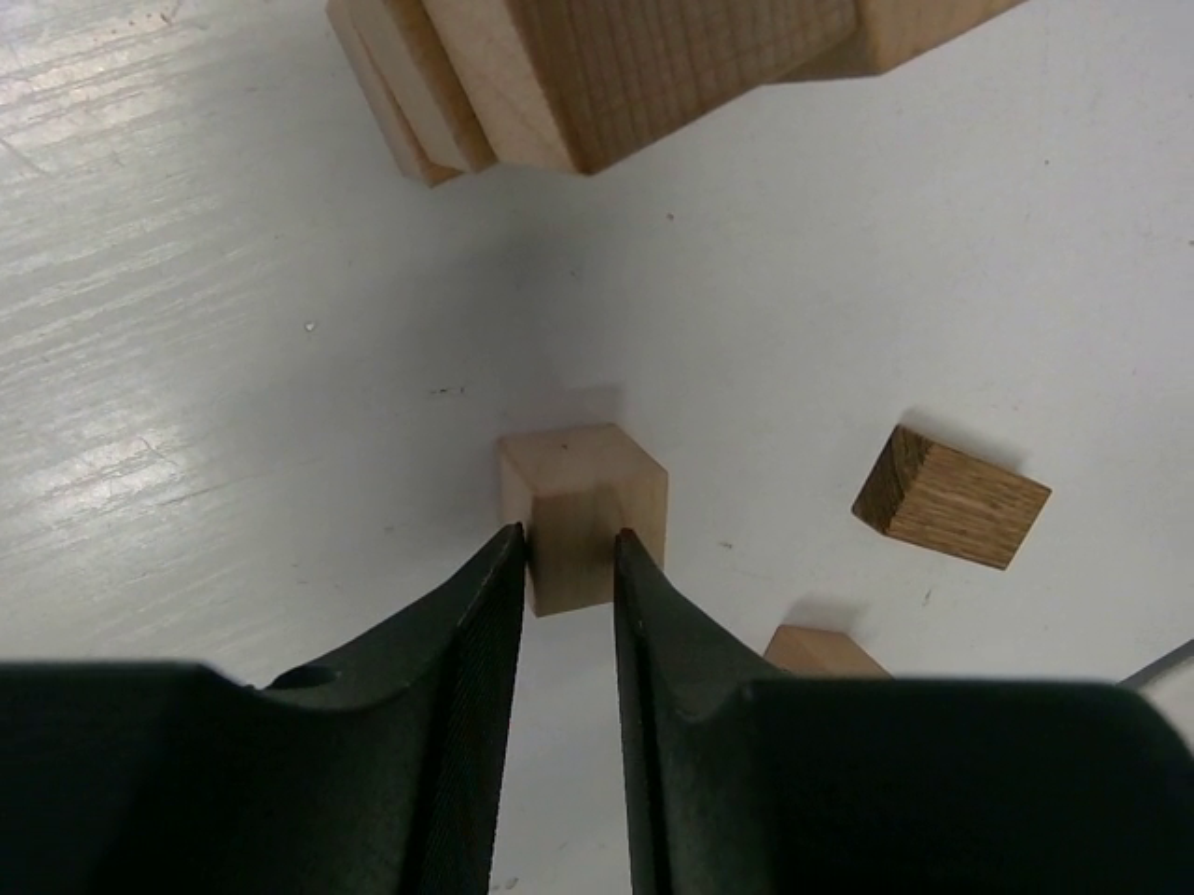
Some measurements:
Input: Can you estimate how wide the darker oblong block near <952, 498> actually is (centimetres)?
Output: 3.0
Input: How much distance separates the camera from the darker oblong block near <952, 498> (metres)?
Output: 0.208
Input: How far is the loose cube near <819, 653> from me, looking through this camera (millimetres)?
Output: 215
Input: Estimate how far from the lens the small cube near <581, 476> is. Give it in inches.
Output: 5.7
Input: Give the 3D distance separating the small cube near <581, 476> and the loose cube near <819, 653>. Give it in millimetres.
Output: 113
